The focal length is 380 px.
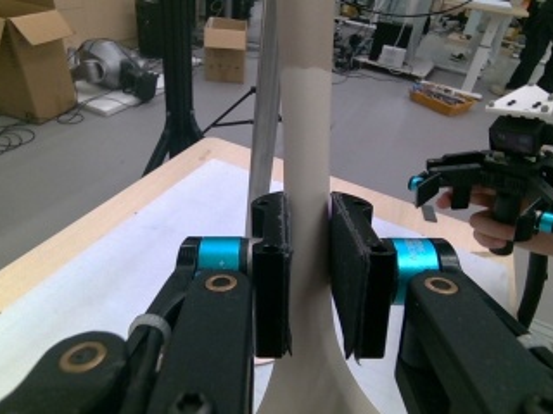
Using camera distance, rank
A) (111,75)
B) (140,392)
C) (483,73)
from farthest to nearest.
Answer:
(483,73) → (111,75) → (140,392)

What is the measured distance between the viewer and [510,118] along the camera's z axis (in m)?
0.356

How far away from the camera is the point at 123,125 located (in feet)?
6.822

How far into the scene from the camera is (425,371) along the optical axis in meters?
0.072

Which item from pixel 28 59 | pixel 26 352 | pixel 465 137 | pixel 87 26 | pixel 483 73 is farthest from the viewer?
pixel 483 73

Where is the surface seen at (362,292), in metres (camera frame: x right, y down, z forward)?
(0.017, 0.017, 0.076)

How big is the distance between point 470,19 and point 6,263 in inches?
212.91

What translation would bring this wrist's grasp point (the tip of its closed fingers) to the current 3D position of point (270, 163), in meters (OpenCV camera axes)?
(-0.013, -0.044, 0.195)

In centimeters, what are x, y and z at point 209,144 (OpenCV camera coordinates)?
(-13.5, -12.7, 75.8)

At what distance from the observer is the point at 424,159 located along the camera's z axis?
2165 mm

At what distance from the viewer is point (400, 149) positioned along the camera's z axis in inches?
88.32

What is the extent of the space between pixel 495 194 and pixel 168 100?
126.2 centimetres

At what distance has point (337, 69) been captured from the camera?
11.096 feet

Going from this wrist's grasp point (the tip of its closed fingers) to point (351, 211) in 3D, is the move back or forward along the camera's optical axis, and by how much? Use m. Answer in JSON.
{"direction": "back", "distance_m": 0.019}

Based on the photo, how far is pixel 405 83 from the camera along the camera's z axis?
10.799ft

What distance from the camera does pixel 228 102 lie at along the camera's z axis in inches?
98.54

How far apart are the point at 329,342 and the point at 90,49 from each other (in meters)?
2.660

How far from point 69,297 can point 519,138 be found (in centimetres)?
48.8

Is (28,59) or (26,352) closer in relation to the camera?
(26,352)

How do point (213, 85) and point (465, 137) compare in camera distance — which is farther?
point (213, 85)

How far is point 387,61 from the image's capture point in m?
3.448

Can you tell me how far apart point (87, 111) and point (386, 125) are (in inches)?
73.48

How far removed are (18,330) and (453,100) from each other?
10.081 feet

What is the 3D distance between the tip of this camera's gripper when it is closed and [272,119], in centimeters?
18.8

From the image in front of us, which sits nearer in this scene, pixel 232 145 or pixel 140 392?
pixel 140 392

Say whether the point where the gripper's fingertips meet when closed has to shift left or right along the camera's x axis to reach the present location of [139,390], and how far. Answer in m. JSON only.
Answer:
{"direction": "left", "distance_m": 0.028}

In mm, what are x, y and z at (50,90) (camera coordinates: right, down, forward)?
(-1216, -629, 1992)
